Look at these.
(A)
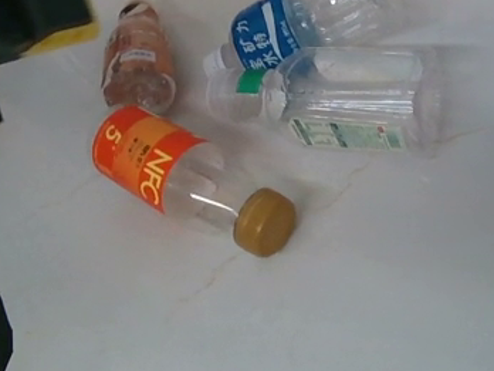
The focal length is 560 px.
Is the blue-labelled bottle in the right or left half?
right
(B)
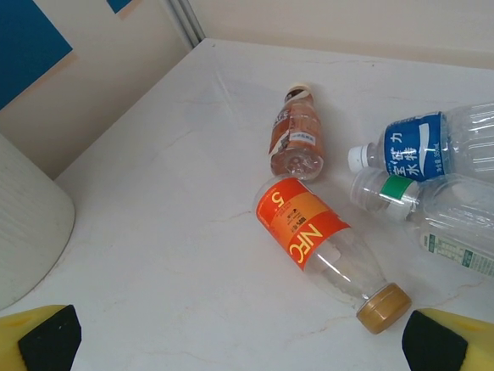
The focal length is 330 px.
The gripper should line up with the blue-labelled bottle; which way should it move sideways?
right
